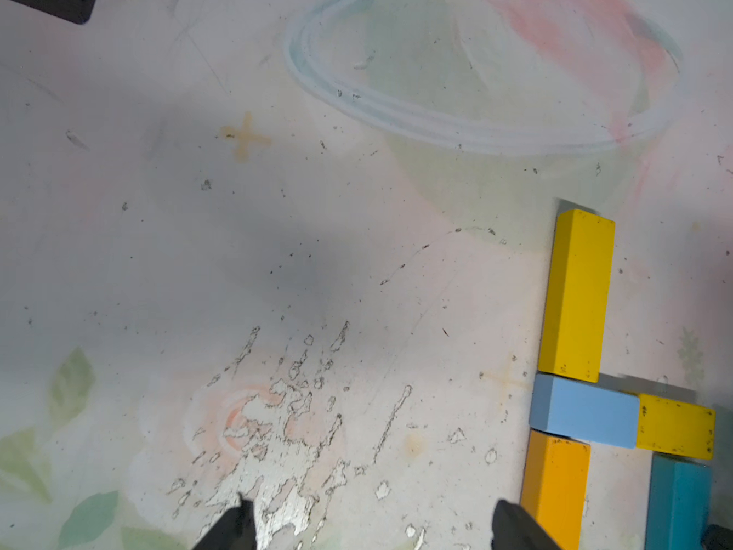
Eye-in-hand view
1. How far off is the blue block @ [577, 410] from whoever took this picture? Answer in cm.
about 20.2 centimeters
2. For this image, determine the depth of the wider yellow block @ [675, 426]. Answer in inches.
about 8.6 inches
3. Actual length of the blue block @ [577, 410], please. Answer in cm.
about 6.2 centimeters
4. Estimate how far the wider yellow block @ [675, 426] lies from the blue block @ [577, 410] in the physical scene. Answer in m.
about 0.071 meters
